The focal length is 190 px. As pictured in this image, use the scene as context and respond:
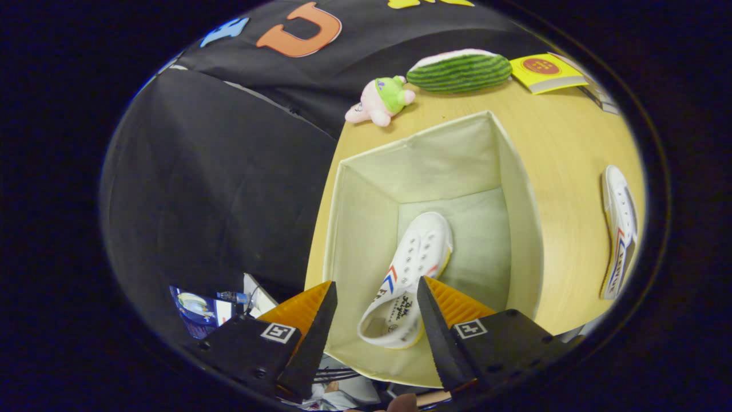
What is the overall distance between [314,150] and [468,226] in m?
0.88

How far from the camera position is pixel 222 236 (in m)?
0.67

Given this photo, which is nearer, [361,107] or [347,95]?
[361,107]

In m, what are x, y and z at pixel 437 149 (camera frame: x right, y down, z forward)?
(0.070, -0.080, 0.185)

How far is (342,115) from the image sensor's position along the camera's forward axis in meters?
0.80

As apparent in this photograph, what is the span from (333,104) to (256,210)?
68.1 centimetres

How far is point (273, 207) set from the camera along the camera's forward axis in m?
0.83

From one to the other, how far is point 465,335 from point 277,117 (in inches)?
40.56

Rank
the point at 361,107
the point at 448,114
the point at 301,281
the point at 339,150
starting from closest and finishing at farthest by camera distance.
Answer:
the point at 448,114 < the point at 361,107 < the point at 339,150 < the point at 301,281

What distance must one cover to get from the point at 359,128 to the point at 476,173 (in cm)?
48.2

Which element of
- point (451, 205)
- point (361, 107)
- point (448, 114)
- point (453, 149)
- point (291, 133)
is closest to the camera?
point (453, 149)

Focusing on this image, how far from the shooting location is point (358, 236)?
9.52 inches

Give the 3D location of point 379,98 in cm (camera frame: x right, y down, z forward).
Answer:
(1.7, -34.9, 40.8)

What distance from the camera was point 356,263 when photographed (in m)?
0.23

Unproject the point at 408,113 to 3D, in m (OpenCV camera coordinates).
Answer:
(0.098, -0.316, 0.442)

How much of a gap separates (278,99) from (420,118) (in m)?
0.74

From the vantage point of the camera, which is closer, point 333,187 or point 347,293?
point 347,293

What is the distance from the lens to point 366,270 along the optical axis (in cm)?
24.4

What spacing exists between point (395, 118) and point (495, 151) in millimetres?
389

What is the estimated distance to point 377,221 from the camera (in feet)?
0.92

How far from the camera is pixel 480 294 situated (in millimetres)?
221

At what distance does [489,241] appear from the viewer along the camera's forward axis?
23.9 cm
